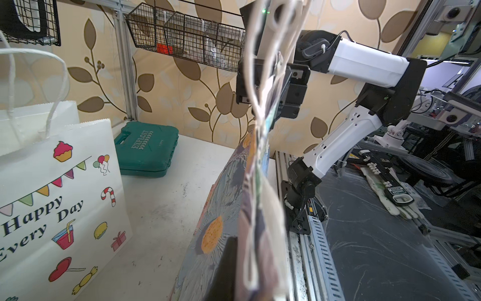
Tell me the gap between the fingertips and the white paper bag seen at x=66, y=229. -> roughly 28.4 cm
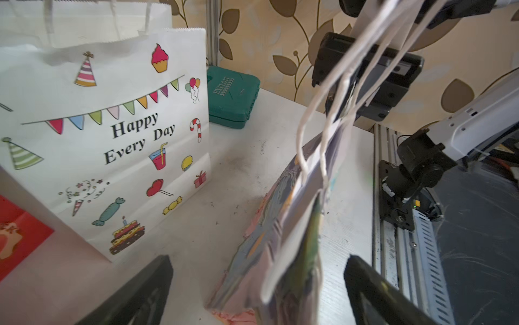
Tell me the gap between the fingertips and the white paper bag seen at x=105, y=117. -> roughly 19.7 cm
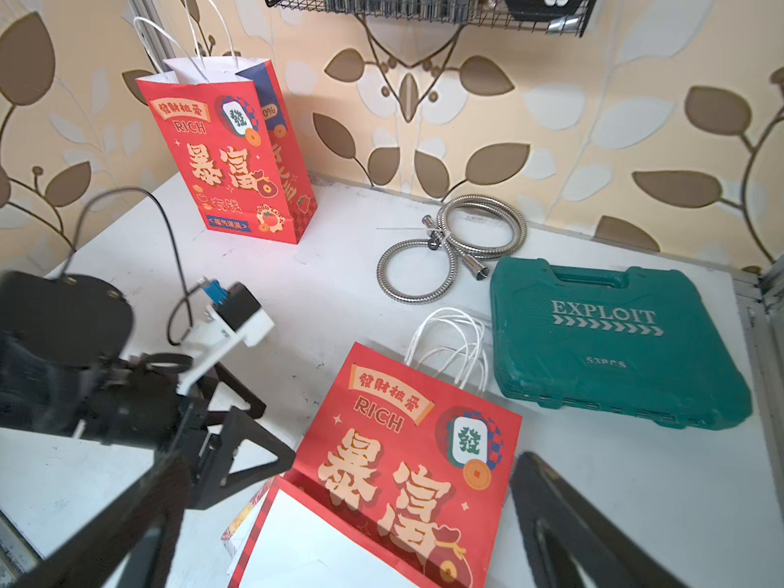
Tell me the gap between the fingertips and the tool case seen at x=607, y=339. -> roughly 42.1 cm
